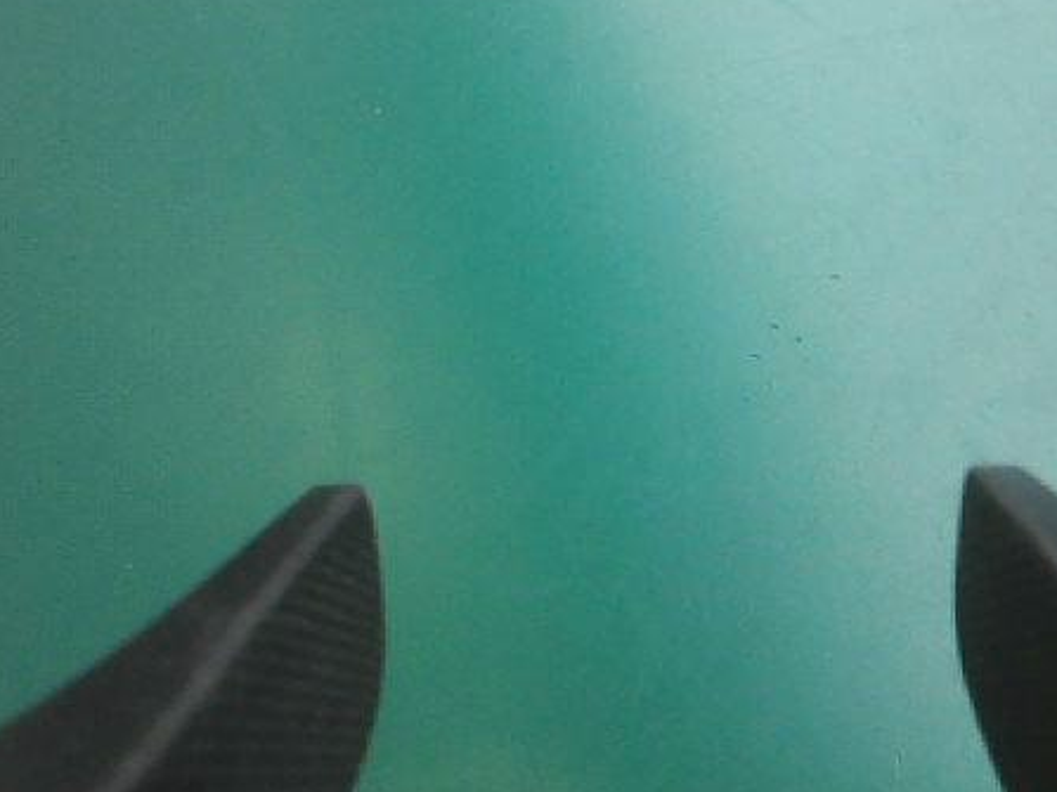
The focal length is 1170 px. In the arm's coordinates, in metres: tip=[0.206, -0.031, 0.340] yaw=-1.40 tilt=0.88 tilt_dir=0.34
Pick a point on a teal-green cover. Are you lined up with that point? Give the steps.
Teal-green cover: at (663, 100)
Going straight down, the gripper lands at: (852, 777)
Error right in the picture ≈ -0.051 m
Error up in the picture ≈ 0.259 m
Picture right, in the arm's axes = (cos(yaw), sin(yaw)) = (cos(-1.40), sin(-1.40)) = (0.170, -0.985)
Picture up, in the arm's axes = (-sin(yaw), cos(yaw)) = (0.985, 0.170)
Move = error right × picture right + error up × picture up = -0.051 × (0.170, -0.985) + 0.259 × (0.985, 0.170) = (0.246, 0.094) m
New position = tip + move = (0.206, -0.031) + (0.246, 0.094) = (0.452, 0.063) m
Distance to move = √(0.246² + 0.094²) = 0.263 m
Lined up (within 0.02 m)? 0.263 ≥ 0.02, so no
